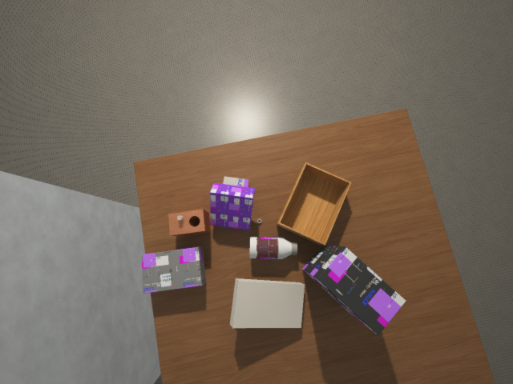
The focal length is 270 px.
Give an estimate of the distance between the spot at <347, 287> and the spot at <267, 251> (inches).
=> 8 inches
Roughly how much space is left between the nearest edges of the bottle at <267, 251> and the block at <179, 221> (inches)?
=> 4 inches
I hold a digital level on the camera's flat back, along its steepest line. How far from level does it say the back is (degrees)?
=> 10°
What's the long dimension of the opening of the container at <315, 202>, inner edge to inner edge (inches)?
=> 6 inches
